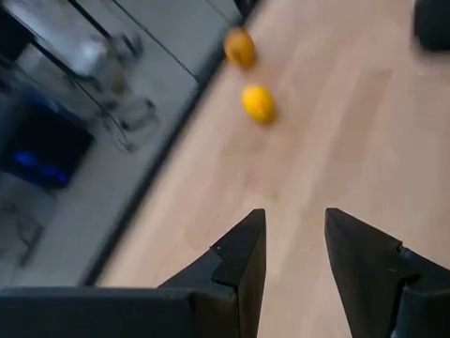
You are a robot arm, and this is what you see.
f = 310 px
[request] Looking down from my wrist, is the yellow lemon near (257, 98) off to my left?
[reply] Yes.
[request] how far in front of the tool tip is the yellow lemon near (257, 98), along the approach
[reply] 16.0 inches.
